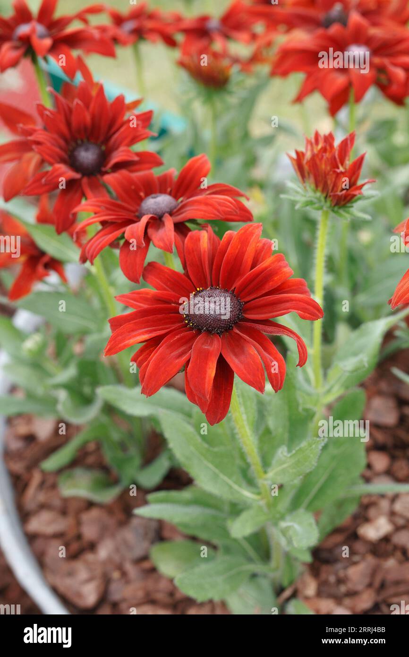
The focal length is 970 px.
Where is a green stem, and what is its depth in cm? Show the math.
Pixel: (345, 222)
Edges: (341, 284), (351, 87)
Size in the image = sqrt((351 - 341)^2 + (284 - 87)^2) = 197 px
Actual size: about 11.8 cm
Depth = focal length * actual size / size in the image = 970 * 11.8 / 197 = 58.1 cm
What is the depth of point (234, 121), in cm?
70.2
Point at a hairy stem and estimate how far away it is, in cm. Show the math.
Pixel: (319, 296)
Edges: (316, 388), (323, 210)
Size in the image = sqrt((323 - 316)^2 + (388 - 210)^2) = 178 px
Actual size: about 8.3 cm
Depth = focal length * actual size / size in the image = 970 * 8.3 / 178 = 45.2 cm
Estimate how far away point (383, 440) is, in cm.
59.0
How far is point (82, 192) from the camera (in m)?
0.45
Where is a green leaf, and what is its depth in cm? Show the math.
Pixel: (334, 461)
Edges: (311, 510), (364, 393)
Size in the image = sqrt((364 - 311)^2 + (510 - 393)^2) = 128 px
Actual size: about 6.6 cm
Depth = focal length * actual size / size in the image = 970 * 6.6 / 128 = 50.0 cm
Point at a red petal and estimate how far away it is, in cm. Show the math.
Pixel: (220, 392)
Edges: (215, 424), (222, 357)
Size in the image = sqrt((222 - 215)^2 + (424 - 357)^2) = 67 px
Actual size: about 2.6 cm
Depth = focal length * actual size / size in the image = 970 * 2.6 / 67 = 37.6 cm
